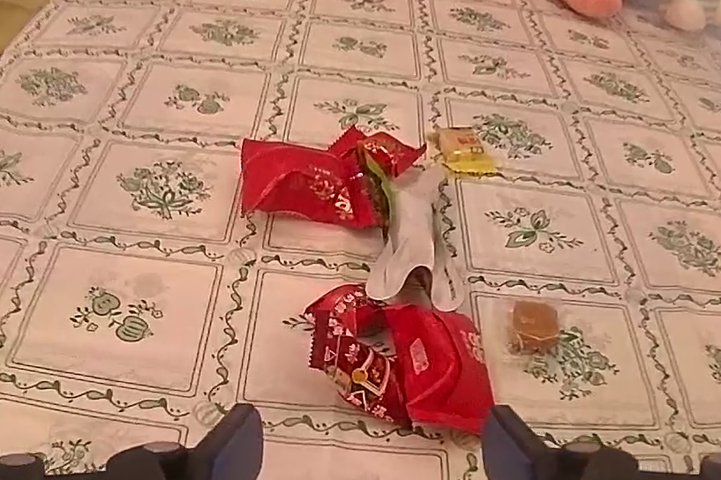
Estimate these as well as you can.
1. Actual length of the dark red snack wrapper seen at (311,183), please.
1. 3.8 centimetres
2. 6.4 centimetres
2. 6.4 centimetres
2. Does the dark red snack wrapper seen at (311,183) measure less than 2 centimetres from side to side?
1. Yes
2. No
2. No
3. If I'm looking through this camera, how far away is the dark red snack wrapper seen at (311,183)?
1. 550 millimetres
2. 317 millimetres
2. 317 millimetres
